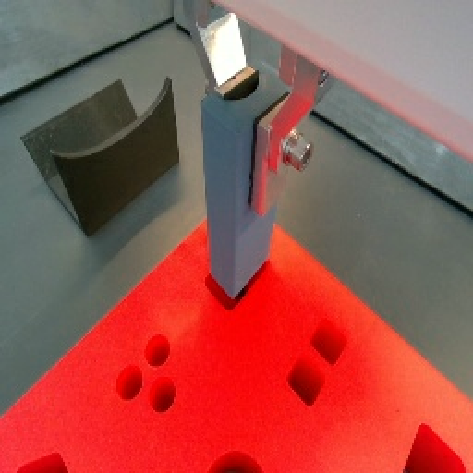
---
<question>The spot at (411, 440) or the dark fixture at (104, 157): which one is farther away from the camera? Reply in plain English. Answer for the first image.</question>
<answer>It would be the dark fixture at (104, 157).</answer>
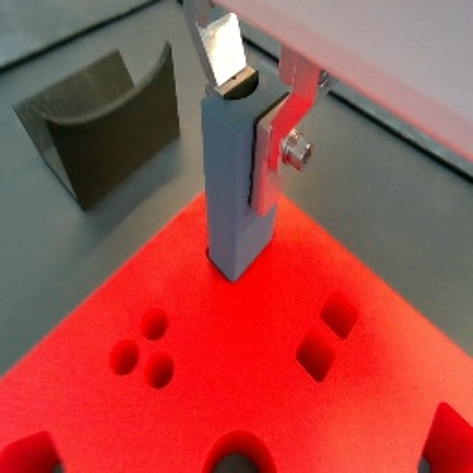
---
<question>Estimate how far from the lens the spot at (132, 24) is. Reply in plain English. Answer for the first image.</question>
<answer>The camera is 467 mm from the spot at (132, 24).</answer>
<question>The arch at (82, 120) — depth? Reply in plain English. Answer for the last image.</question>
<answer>I'd say 228 mm.</answer>
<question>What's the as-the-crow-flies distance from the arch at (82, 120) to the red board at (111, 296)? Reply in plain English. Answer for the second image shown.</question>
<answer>roughly 121 mm</answer>
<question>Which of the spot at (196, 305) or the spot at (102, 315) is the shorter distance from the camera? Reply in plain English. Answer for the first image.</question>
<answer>The nearer one is the spot at (196, 305).</answer>
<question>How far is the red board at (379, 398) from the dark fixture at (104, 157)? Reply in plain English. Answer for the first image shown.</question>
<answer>roughly 249 mm</answer>
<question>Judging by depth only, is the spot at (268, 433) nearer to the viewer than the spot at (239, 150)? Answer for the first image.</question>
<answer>No.</answer>
